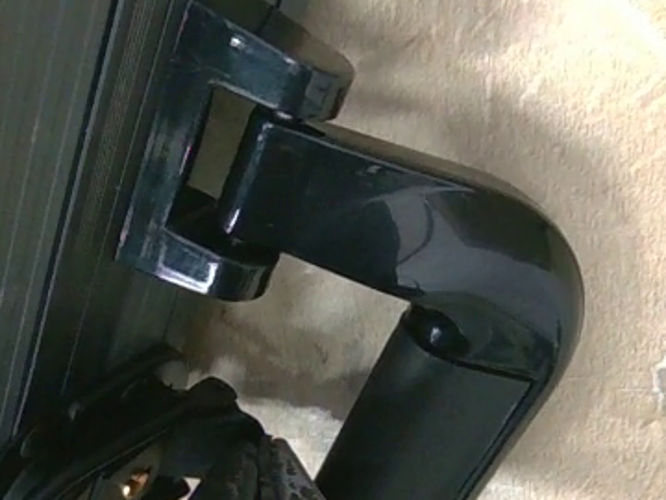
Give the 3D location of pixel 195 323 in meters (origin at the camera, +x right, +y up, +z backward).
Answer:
(-0.027, -0.014, -0.155)

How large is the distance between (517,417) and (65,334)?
2.68 inches

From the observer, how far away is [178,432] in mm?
135

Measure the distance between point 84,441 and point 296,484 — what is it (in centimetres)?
3.3

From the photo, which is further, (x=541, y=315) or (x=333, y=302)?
(x=333, y=302)

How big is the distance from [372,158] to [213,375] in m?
0.077

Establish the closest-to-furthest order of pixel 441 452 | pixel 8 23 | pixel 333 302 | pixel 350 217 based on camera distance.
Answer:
pixel 8 23 → pixel 350 217 → pixel 441 452 → pixel 333 302

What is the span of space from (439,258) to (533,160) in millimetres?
31

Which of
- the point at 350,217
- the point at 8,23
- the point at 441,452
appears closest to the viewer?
the point at 8,23

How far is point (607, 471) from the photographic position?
0.138 metres

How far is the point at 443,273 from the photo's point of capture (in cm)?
11.0

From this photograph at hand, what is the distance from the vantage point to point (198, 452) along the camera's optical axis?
13.7 cm

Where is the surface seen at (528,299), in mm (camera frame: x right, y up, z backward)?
(27, -7, -114)

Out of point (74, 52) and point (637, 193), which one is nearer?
point (74, 52)

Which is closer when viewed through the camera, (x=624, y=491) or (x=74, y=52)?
(x=74, y=52)

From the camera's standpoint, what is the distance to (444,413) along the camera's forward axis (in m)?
0.124

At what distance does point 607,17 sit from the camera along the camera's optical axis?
0.121 m

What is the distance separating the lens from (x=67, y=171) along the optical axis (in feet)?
0.290

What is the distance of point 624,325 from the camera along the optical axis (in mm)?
131

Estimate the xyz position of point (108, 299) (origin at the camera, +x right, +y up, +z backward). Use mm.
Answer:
(-32, -7, -113)

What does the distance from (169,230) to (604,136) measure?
66 millimetres

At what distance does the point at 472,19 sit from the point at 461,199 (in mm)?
35

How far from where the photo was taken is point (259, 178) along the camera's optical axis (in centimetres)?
10.3
